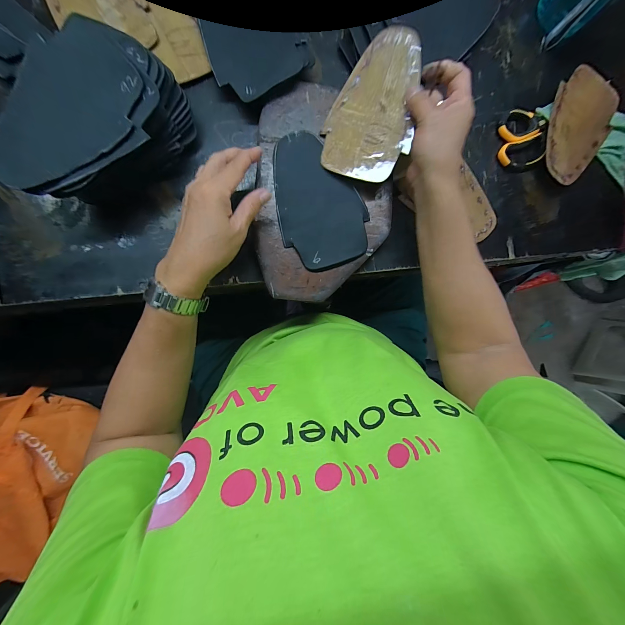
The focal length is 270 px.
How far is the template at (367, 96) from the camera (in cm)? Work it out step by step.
Edges: (398, 25), (357, 180)
Physical size: about 19.2 cm
Size in the image = sqrt((398 - 357)^2 + (180 - 25)^2) = 160 px
Distance from the camera = focal length * physical size / size in the image = 270 * 19.2 / 160 = 32.4 cm
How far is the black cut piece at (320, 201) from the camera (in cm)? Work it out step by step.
Edges: (300, 131), (334, 268)
Physical size: about 17.6 cm
Size in the image = sqrt((334 - 300)^2 + (268 - 131)^2) = 141 px
Distance from the camera = focal length * physical size / size in the image = 270 * 17.6 / 141 = 33.7 cm
